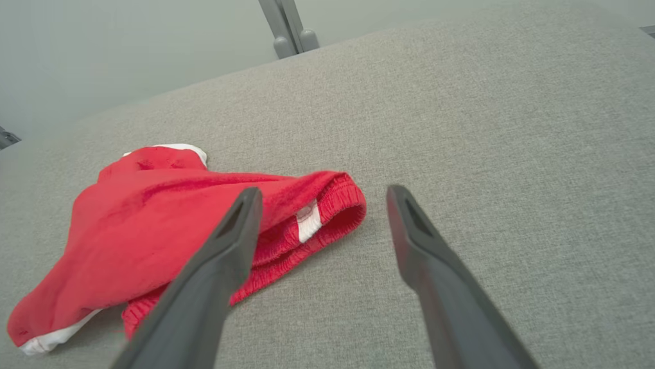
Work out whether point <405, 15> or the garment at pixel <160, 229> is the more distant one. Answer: My answer is point <405, 15>.
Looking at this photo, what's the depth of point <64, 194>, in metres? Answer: Somewhere near 0.369 metres.
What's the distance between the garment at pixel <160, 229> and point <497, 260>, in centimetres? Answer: Close to 22.8 centimetres.
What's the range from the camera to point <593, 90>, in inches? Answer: Estimated at 10.7 inches.
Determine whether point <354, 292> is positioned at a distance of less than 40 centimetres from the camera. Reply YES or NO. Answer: YES
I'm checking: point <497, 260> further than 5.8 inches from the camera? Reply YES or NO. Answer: YES
